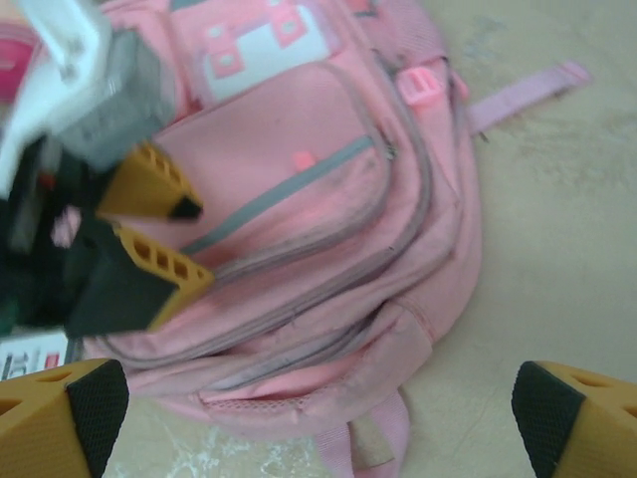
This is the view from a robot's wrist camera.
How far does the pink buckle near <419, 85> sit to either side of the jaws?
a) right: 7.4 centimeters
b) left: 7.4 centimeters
a)
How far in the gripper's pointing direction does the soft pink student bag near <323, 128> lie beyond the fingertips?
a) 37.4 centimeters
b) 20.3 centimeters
b)
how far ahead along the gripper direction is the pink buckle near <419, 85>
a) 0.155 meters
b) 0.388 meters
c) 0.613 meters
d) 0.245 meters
d)
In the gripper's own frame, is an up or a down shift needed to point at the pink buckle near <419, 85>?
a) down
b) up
b)
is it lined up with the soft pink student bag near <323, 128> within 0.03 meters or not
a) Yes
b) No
a)
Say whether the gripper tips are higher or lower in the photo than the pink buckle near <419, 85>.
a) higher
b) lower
b)
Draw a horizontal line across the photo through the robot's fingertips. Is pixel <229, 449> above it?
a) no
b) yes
a)
